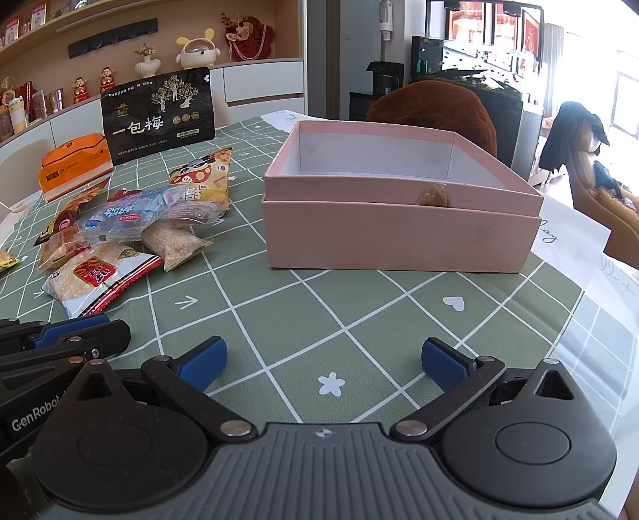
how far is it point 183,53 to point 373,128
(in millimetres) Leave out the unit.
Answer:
1372
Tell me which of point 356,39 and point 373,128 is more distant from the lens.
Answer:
point 356,39
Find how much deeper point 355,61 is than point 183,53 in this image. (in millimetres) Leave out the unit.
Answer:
1387
